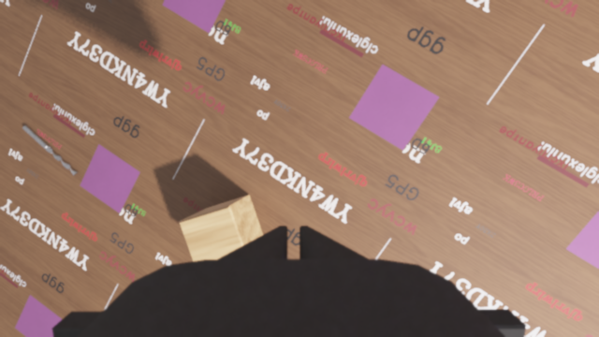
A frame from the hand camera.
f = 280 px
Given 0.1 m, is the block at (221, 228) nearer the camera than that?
no
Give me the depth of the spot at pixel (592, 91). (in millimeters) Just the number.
210
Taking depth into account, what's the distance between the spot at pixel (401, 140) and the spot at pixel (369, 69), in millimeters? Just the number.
65
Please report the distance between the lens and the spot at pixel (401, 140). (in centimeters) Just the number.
23.7
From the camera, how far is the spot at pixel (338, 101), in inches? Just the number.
9.5
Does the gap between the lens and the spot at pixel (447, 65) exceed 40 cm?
no
